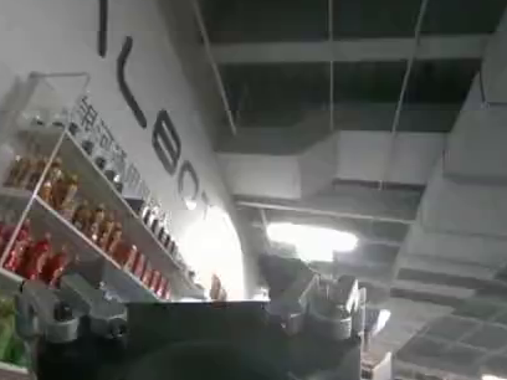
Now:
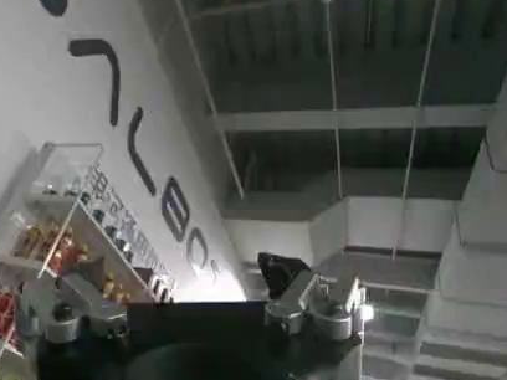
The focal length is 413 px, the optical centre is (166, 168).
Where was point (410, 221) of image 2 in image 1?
[398, 155]
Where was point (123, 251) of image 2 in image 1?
[113, 182]
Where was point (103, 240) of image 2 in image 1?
[93, 171]
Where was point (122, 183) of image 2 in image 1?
[111, 114]
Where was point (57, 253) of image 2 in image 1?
[47, 183]
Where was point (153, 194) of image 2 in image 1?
[144, 126]
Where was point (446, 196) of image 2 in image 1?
[435, 130]
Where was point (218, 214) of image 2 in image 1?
[209, 147]
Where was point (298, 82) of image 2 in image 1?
[295, 11]
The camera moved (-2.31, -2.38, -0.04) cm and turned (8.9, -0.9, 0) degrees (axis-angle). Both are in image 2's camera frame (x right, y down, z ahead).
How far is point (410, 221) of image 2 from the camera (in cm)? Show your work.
Match in image 1: (398, 155)
Lens distortion: small
With the camera's turn undone = (398, 155) rotated by (-8.9, 0.9, 0) degrees = (408, 220)
Shift in x = 408 − 410 = -2 px, too small to triangulate
Estimated depth ≈ 454.0 cm
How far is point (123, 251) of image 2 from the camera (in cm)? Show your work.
Match in image 1: (113, 182)
Lens distortion: small
With the camera's turn undone = (113, 182) rotated by (-8.9, 0.9, 0) degrees = (119, 247)
Shift in x = 119 − 123 = -4 px, too small to triangulate
Estimated depth ≈ 218.7 cm
